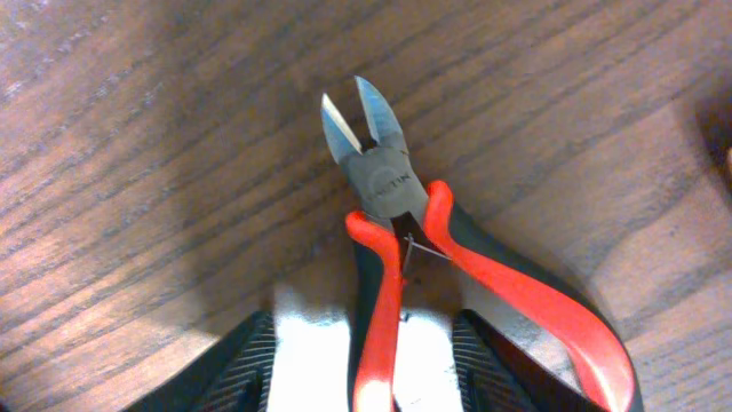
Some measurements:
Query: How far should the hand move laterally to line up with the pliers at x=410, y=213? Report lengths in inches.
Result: right: 0.5
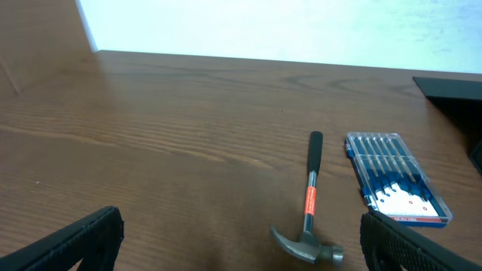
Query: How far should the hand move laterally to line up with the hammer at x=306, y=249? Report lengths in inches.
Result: right: 2.2
